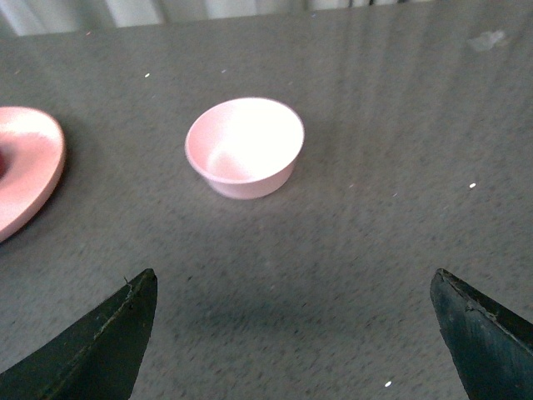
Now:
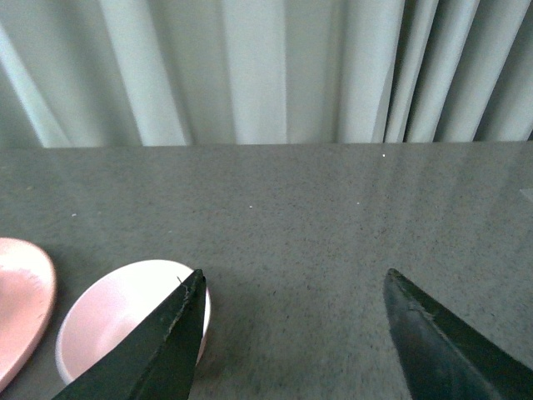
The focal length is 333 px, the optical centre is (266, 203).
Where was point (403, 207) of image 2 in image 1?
[360, 62]
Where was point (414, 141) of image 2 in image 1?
[379, 3]
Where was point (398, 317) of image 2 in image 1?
on the gripper
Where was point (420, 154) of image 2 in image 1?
[385, 15]
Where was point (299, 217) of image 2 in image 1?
[267, 76]
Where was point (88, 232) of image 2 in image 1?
[81, 103]
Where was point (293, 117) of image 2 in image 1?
out of view
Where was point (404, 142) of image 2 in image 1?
[370, 4]
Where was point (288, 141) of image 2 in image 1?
[257, 12]
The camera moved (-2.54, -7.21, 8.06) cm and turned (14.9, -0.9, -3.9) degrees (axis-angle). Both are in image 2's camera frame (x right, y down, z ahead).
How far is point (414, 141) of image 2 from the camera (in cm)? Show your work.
Same point in image 1: (379, 3)
Lens distortion: small
With the camera's turn undone = (379, 3) rotated by (-14.9, 0.9, 3.9) degrees = (382, 113)
Disparity in x = 382 - 414 = -32 px
Pixels from centre = 382 - 266 = 116 px
Depth = (focal length * move right - pixels from centre * move ahead) / disparity = (333 * (-2.54) - 116 * 8.06) / (-32) = (-845.82 - 934.96) / (-32) = -1780.78 / (-32) = 55.6 cm
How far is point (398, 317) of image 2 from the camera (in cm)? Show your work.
Same point in image 1: it moves with the camera, so can't triangulate
Depth ≈ 8.9 cm
